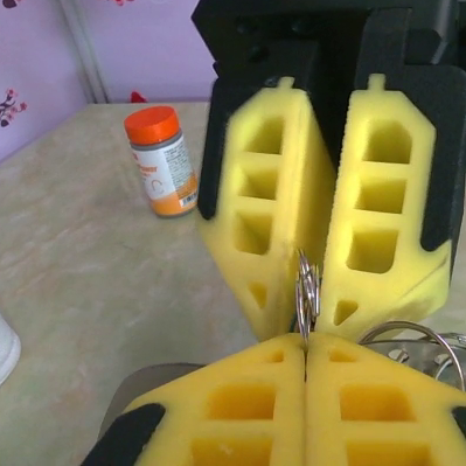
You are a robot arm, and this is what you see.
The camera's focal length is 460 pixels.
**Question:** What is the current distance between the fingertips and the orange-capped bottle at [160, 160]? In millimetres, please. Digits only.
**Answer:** 388

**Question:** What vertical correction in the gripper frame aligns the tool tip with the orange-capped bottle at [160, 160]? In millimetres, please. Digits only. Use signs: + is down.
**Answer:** 127

